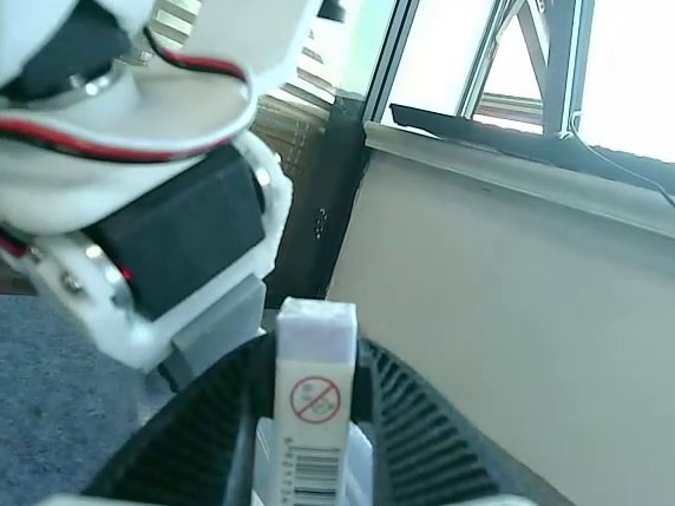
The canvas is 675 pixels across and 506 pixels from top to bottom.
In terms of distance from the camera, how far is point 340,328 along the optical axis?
0.11m

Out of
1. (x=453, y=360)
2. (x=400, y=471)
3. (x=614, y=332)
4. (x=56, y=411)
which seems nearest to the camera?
(x=400, y=471)

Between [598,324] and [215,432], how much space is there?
0.48 metres

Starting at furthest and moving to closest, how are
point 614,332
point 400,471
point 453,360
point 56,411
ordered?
1. point 453,360
2. point 614,332
3. point 56,411
4. point 400,471

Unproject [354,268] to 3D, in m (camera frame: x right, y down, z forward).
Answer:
(0.025, 0.022, 0.776)

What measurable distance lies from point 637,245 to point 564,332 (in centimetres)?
10.5

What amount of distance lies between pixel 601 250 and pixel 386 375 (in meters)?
0.45

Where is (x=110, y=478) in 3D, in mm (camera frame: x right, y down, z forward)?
(-34, 34, 81)

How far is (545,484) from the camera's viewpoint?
49.9 cm

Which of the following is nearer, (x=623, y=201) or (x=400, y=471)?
(x=400, y=471)

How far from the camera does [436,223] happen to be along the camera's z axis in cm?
65.6

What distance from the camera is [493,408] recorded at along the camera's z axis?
1.845 feet

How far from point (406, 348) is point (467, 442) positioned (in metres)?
0.59

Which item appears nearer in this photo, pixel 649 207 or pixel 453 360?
pixel 649 207

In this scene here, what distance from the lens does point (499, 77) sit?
726 millimetres

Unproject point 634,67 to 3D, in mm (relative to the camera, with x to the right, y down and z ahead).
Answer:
(355, -222, 631)

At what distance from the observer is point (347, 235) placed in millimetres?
790

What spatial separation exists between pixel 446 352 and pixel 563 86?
35.5cm

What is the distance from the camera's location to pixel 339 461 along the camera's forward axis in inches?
4.50

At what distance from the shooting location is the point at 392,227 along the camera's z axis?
2.354 ft

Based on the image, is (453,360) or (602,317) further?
(453,360)

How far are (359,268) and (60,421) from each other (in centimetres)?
46.5

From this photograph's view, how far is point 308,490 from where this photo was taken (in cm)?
11.5
